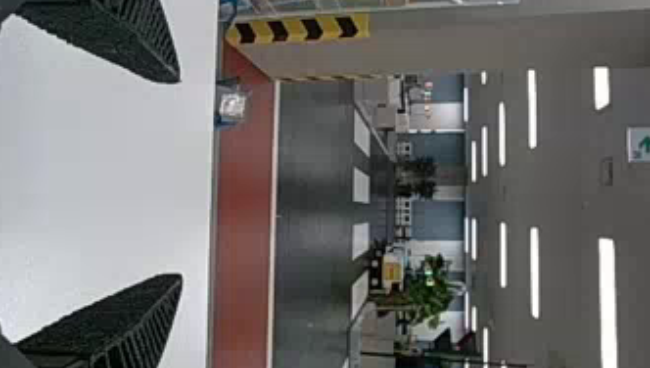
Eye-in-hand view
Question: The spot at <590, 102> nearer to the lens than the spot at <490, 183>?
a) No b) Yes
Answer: b

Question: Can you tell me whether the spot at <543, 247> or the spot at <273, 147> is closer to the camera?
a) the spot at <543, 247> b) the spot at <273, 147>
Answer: b

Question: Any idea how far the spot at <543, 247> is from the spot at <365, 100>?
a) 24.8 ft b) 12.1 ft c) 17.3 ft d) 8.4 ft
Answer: b

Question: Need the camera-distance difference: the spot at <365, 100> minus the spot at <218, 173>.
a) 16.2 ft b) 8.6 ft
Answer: a

